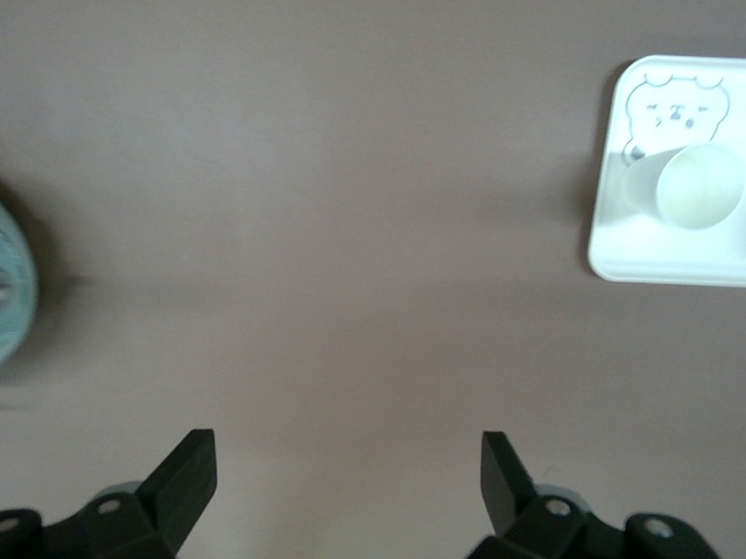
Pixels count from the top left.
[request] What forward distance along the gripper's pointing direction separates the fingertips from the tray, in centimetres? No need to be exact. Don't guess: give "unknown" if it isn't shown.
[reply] Roughly 32 cm
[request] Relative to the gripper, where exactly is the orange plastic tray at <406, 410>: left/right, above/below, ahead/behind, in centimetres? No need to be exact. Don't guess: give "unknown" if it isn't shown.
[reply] unknown
